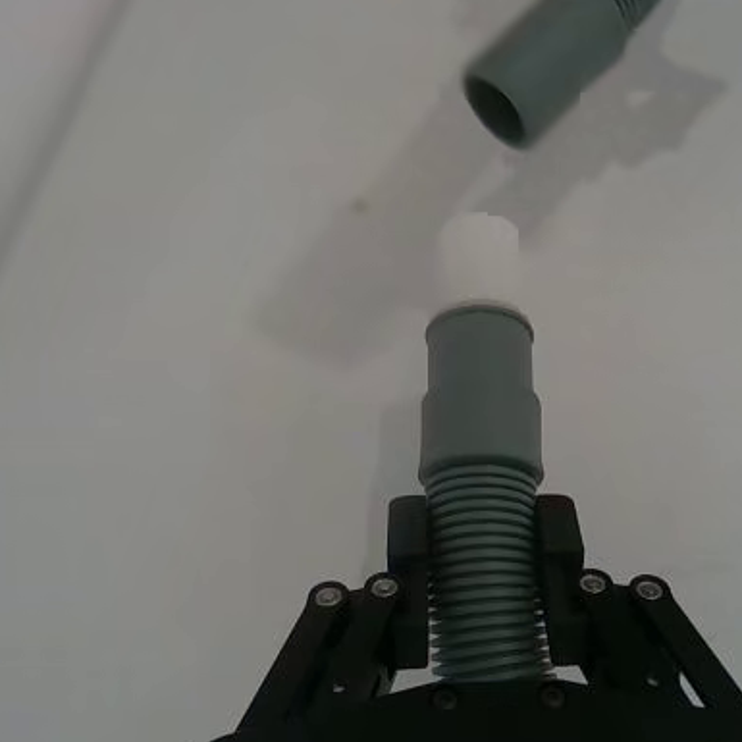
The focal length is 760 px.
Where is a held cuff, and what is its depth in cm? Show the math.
Position in the image: (480, 384)
Edges: (424, 395), (534, 392)
Span in pixels = sqrt((534 - 424)**2 + (395 - 392)**2) = 110 px
Physical span ~ 2.4 cm
Depth = focal length * physical span / span in pixels = 760 * 2.4 / 110 = 16.6 cm
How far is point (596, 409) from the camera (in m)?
0.201
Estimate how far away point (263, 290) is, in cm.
22.6
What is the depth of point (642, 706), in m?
0.106
